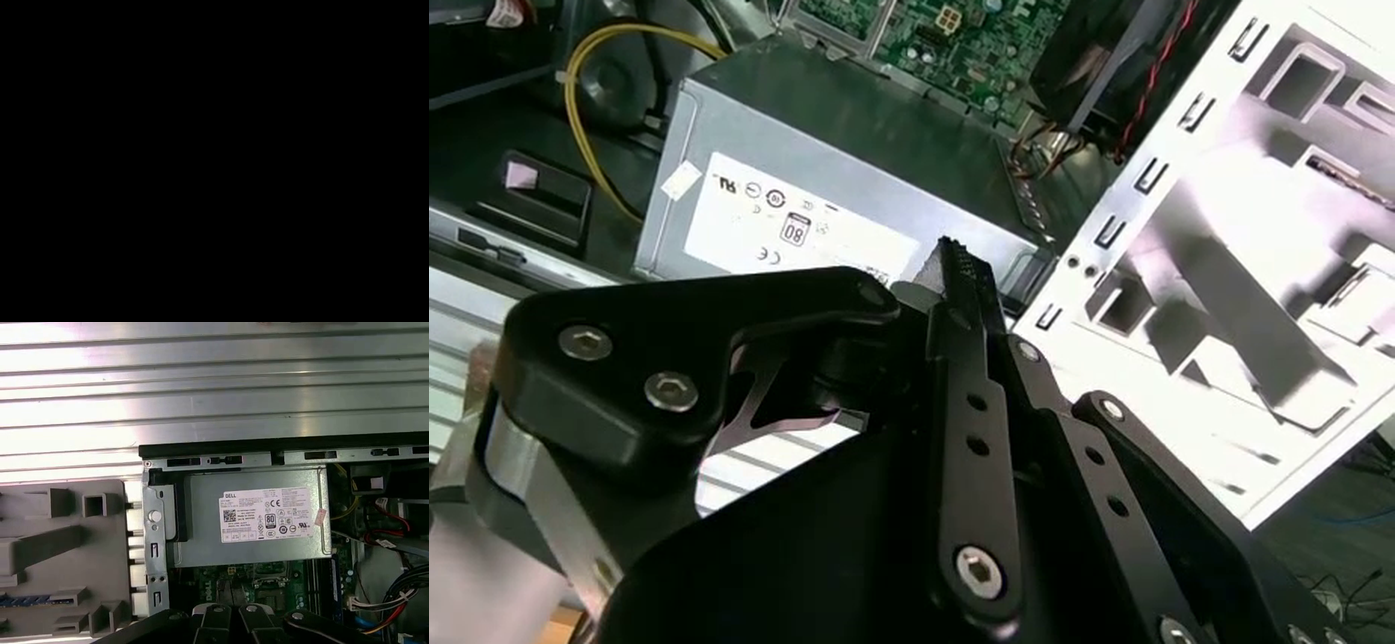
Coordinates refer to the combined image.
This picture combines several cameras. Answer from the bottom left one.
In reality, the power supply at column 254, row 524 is eight centimetres wide.
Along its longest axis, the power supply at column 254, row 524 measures twelve centimetres.
